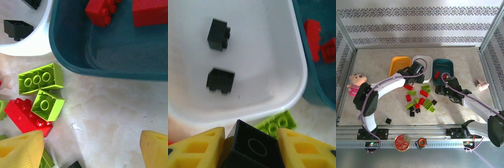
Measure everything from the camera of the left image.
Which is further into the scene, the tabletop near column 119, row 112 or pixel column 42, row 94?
Pixel column 42, row 94
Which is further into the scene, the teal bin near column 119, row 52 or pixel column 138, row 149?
The teal bin near column 119, row 52
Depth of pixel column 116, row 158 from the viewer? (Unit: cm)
Roughly 16 cm
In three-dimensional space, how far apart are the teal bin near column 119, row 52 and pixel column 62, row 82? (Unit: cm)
Roughly 9 cm
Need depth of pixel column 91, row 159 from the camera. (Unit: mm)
Roughly 166 mm
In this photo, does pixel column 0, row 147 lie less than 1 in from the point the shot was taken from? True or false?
False
